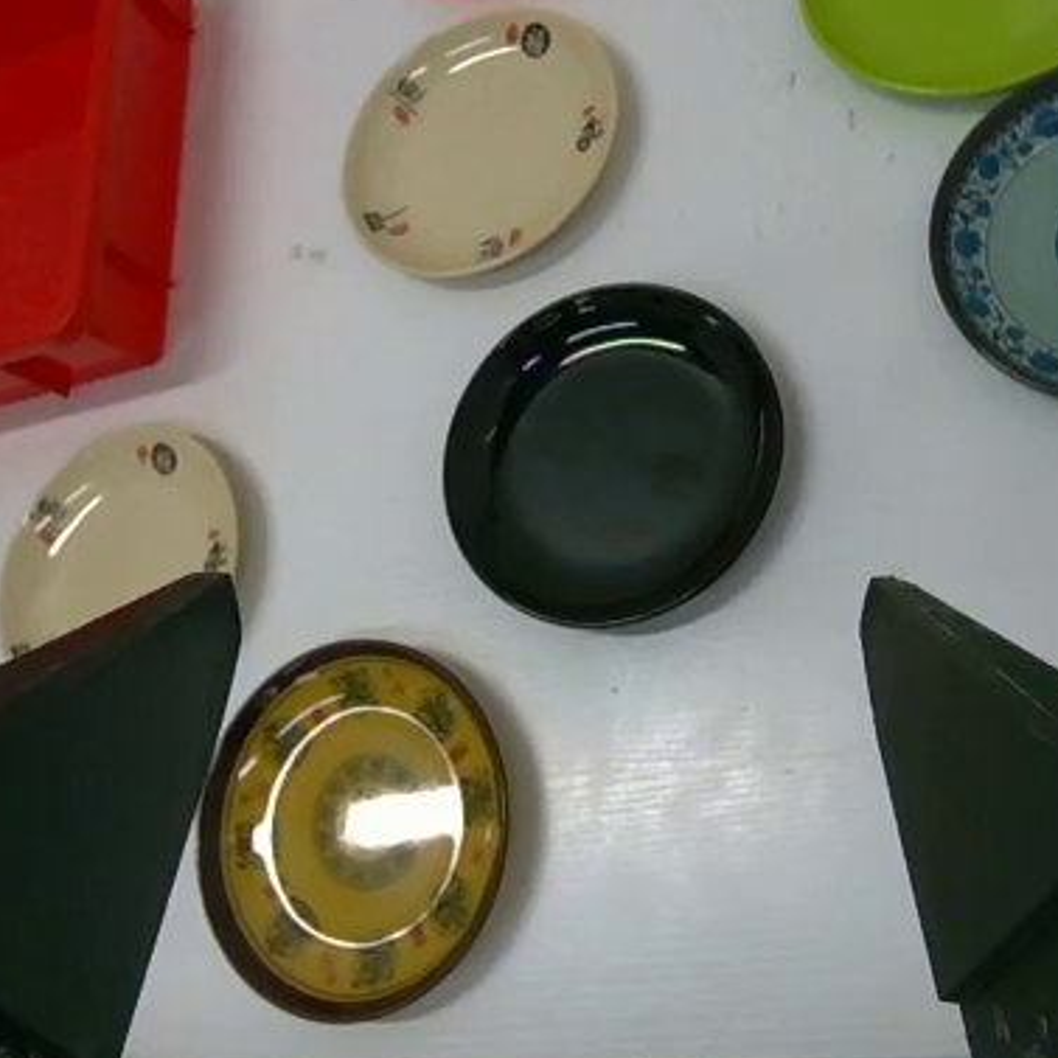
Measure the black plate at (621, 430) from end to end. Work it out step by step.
True size ≈ 14.6 cm
Endpoints: (447, 454), (781, 454)
Apparent size = 781 - 447 = 334 px
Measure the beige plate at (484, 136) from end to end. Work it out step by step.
True size ≈ 15.2 cm
Endpoints: (373, 250), (590, 34)
Apparent size = √((590 - 373)² + (250 - 34)²) = 306 px
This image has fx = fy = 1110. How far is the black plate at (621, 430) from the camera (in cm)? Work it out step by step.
Depth = focal length × true size / apparent size = 1110 × 14.6 / 334 = 48.5 cm
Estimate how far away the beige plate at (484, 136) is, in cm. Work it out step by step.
Depth = focal length × true size / apparent size = 1110 × 15.2 / 306 = 55.1 cm
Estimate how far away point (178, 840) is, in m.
0.13
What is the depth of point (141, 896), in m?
0.12
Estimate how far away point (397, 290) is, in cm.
54.8
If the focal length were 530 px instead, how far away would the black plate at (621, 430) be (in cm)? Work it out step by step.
Depth = focal length × true size / apparent size = 530 × 14.6 / 334 = 23.2 cm
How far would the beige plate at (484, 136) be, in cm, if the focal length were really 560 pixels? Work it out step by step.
Depth = focal length × true size / apparent size = 560 × 15.2 / 306 = 27.8 cm
